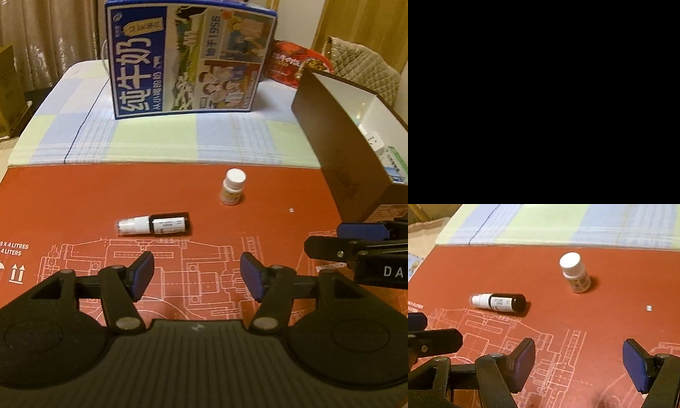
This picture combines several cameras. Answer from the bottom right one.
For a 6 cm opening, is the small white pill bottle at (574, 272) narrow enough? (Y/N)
Y
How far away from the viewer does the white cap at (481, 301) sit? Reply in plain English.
Somewhere near 32.7 cm.
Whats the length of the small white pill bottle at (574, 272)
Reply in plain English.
close to 5.3 cm
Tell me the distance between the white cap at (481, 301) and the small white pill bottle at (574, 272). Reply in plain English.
I'd say 13.9 cm.
